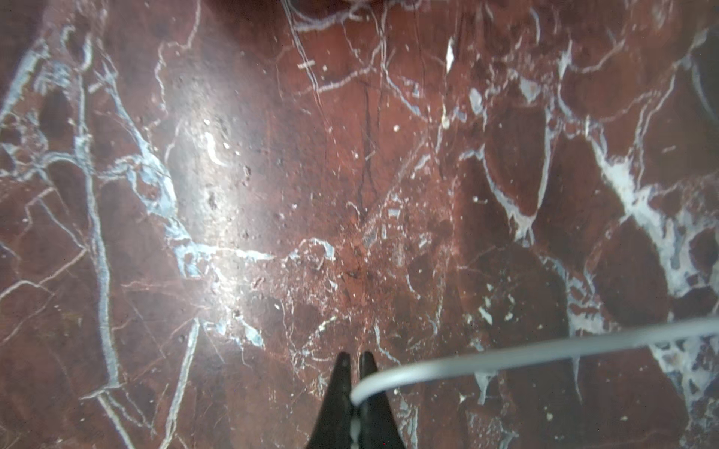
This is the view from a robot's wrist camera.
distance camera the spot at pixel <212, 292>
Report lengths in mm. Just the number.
144
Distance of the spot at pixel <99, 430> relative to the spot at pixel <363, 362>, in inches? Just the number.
6.9
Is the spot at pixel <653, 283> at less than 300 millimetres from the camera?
Yes
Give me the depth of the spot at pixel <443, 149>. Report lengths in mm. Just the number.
145
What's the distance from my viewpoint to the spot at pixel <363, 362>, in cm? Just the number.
8.7
